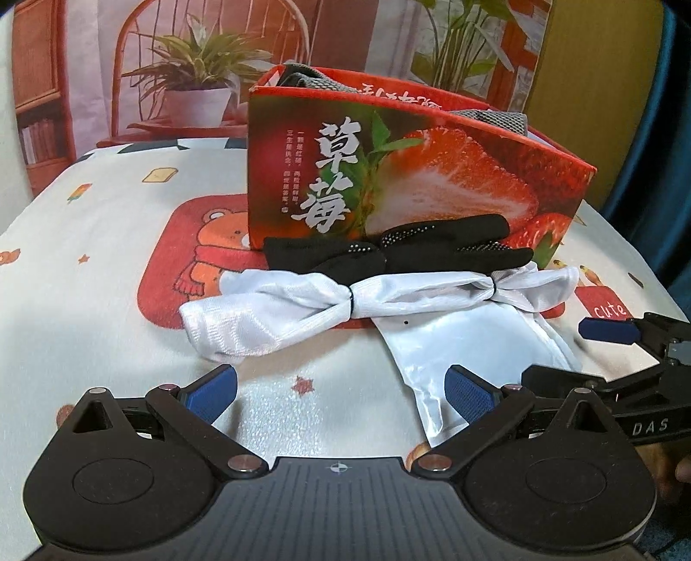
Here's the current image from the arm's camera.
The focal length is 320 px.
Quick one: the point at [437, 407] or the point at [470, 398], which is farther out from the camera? The point at [437, 407].
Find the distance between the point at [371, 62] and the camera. 51.8 cm.
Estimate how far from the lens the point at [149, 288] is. 20.9 cm.
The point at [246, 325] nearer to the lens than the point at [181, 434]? No.
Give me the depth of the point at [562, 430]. 6.2 cm.
